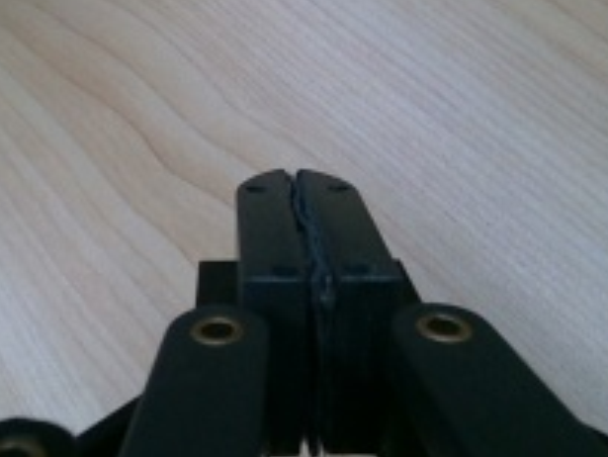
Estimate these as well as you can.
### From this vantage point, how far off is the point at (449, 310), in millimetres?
77

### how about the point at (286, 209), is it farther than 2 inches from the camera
Yes

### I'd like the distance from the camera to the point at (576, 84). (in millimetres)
189

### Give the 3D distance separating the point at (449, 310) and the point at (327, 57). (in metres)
0.136

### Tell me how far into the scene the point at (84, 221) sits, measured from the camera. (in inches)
7.3

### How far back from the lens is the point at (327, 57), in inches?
7.8

